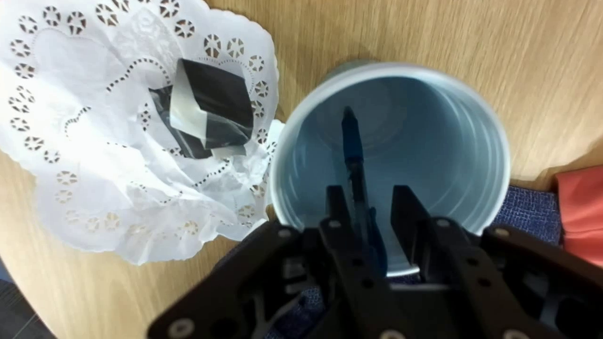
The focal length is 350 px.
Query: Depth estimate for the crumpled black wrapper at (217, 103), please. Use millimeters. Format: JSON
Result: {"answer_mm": 218}
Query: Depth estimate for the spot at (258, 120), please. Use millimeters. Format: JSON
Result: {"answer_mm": 243}
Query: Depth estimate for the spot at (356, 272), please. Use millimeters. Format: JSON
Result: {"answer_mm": 93}
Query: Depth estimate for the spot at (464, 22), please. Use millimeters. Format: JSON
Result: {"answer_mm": 226}
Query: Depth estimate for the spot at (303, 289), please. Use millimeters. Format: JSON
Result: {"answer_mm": 124}
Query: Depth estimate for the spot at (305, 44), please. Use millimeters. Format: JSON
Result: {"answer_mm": 236}
